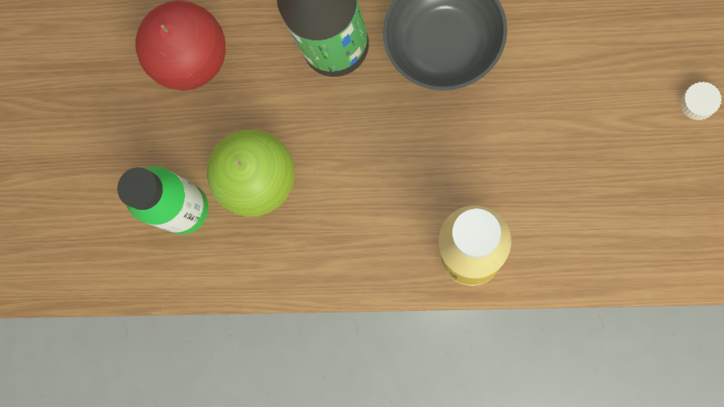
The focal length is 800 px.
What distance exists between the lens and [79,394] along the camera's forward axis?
1354 millimetres

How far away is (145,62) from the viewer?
2.147ft

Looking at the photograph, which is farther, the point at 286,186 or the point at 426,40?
the point at 426,40

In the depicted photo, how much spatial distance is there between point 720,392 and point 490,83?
0.82 m

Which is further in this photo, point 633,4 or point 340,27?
point 633,4

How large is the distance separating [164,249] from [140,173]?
11.4cm

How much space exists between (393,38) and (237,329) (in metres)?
0.79

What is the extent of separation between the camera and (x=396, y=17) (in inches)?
26.67

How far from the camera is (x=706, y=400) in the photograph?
4.068 ft

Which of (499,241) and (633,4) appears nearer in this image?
(499,241)

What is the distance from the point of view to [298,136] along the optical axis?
27.06 inches

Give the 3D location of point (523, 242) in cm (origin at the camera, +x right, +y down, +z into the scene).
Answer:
(13.1, 3.2, 65.2)

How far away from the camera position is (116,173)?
0.70 metres

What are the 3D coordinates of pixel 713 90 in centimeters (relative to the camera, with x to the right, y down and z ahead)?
(28.0, -9.0, 64.0)

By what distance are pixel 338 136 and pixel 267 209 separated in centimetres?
9.4

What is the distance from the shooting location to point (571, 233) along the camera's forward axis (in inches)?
25.52

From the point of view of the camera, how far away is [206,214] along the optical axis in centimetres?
68.3
